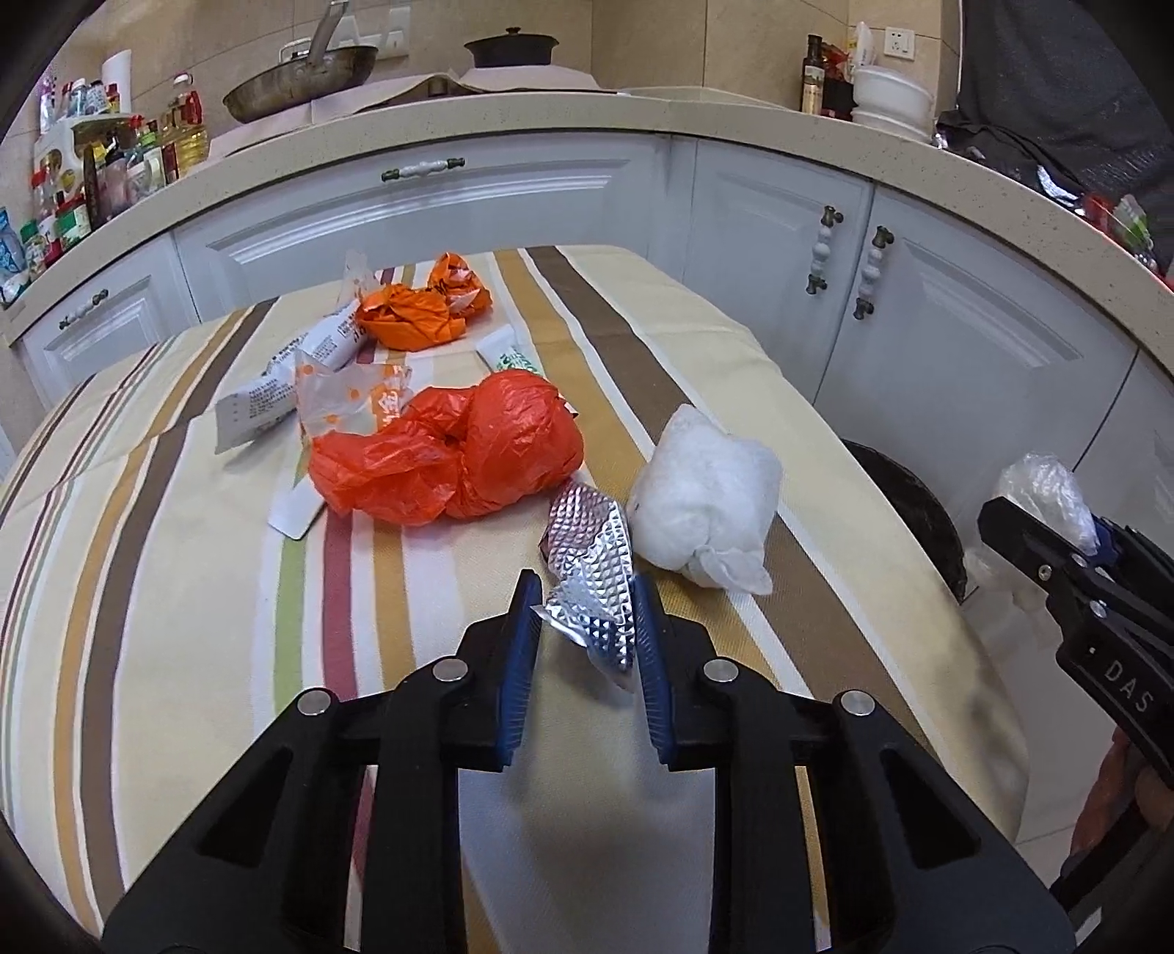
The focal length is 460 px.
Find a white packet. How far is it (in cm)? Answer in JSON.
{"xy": [246, 412], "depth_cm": 16.8}
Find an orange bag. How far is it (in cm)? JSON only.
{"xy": [467, 452], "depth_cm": 14.3}
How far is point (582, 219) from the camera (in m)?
0.663
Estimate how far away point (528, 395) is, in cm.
14.5
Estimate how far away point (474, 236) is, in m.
0.606
